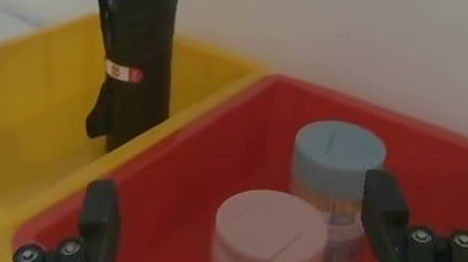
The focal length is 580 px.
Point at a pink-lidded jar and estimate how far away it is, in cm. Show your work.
Location: (269, 240)
Edges: (213, 251), (323, 251)
Size in pixels = 323 - 213 = 110 px
Physical size ≈ 4.6 cm
Depth = focal length · physical size / size in pixels = 580 · 4.6 / 110 = 24.3 cm
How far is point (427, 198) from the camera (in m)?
0.375
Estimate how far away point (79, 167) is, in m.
0.424
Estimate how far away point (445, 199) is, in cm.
36.9
